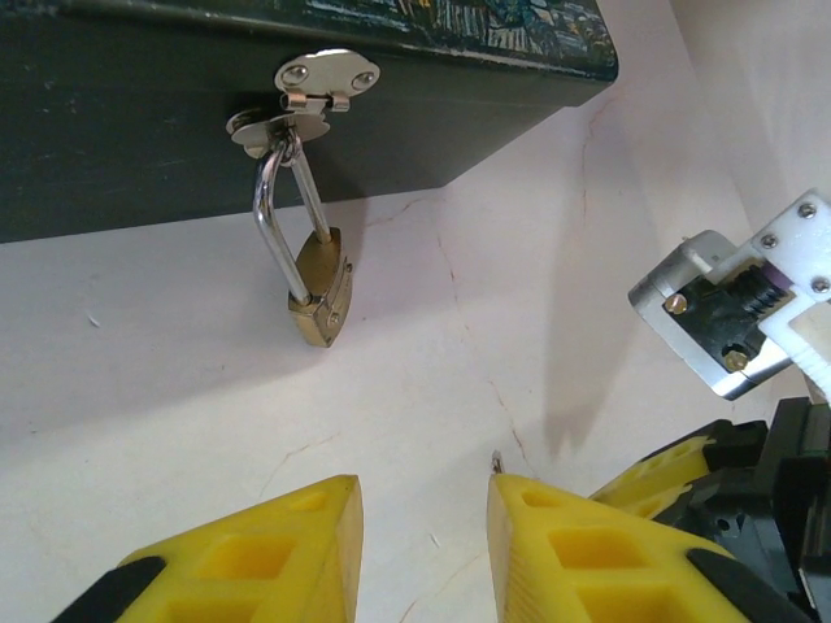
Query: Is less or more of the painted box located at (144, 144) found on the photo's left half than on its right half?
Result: More.
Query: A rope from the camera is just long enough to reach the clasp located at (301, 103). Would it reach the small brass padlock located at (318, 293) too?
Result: No.
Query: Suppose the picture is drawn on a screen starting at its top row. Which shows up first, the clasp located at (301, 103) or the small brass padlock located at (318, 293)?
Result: The clasp.
